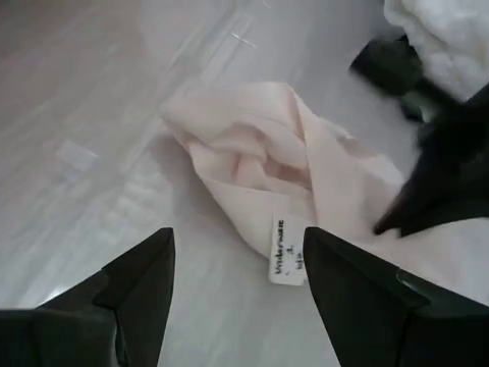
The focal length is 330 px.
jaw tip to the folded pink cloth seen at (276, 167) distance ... 17.8 centimetres
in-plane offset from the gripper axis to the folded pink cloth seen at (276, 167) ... right 4.6 centimetres, then down 2.4 centimetres
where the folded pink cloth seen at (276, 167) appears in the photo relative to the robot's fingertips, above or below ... above
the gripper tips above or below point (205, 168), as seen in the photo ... below
